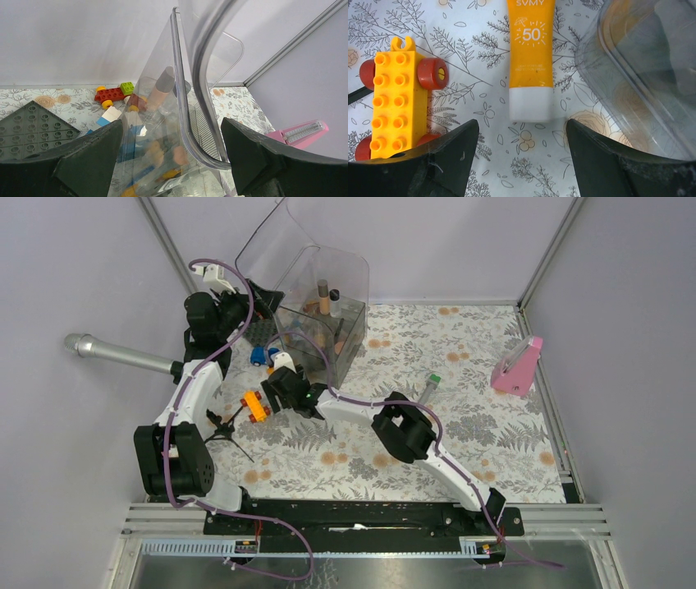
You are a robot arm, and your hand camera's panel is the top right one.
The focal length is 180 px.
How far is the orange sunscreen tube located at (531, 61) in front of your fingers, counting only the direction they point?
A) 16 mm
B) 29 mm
B
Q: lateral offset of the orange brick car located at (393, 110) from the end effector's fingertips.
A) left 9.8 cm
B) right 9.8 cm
A
